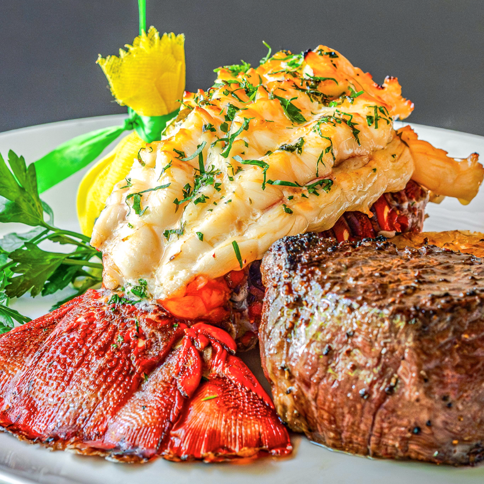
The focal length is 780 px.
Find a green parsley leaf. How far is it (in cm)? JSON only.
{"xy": [32, 270], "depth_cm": 23.6}
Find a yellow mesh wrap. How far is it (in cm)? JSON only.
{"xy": [105, 180], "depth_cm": 27.3}
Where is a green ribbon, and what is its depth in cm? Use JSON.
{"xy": [93, 146], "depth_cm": 29.6}
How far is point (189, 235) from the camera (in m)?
0.200
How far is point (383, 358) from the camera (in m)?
0.171
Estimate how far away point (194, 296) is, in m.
0.203
